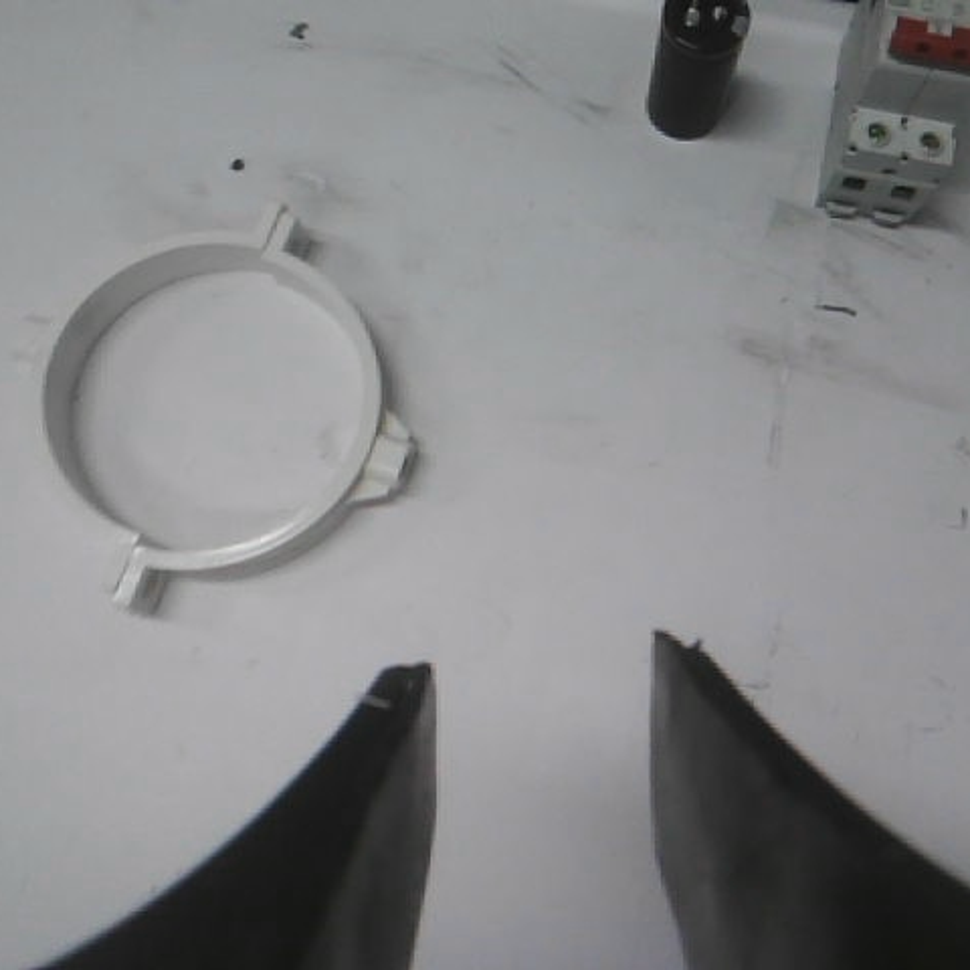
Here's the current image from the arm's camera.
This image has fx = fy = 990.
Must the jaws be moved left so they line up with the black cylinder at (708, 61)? No
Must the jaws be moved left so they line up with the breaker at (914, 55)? No
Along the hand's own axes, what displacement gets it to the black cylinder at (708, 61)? Move 57 millimetres to the right, 79 millimetres up and 278 millimetres forward.
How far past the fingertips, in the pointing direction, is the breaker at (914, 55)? The breaker at (914, 55) is 246 millimetres ahead.
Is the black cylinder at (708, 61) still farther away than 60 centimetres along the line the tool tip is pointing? No
